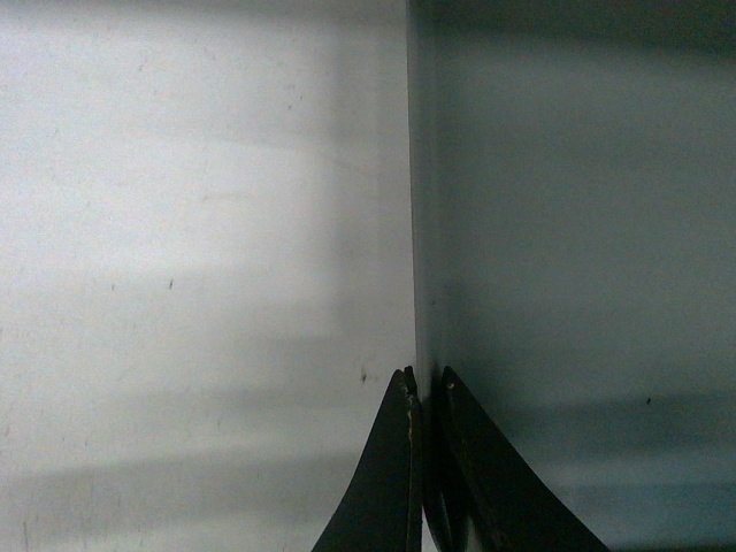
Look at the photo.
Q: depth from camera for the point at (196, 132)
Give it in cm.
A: 11.2 cm.
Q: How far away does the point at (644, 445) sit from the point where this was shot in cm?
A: 10.7 cm.
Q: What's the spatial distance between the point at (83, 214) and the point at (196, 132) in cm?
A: 3.2 cm.
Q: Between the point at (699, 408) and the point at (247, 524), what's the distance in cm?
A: 10.8 cm.
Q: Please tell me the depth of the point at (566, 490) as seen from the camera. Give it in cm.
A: 10.2 cm.
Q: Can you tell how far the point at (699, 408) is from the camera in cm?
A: 11.1 cm.
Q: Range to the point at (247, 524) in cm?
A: 9.9 cm.
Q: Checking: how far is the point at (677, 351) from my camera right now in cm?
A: 11.2 cm.
